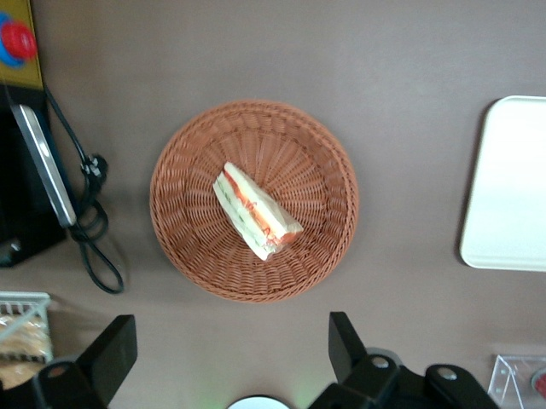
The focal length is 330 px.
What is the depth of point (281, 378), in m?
0.598
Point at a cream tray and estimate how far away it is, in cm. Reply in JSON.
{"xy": [512, 187], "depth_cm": 50.3}
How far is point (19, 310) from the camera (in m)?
0.561
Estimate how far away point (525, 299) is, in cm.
55.3
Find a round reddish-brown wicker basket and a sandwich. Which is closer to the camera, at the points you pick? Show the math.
Round reddish-brown wicker basket: pixel (183, 248), depth ≈ 49.9 cm
Sandwich: pixel (256, 211), depth ≈ 42.3 cm
Depths: 42.3 < 49.9
Closer: sandwich
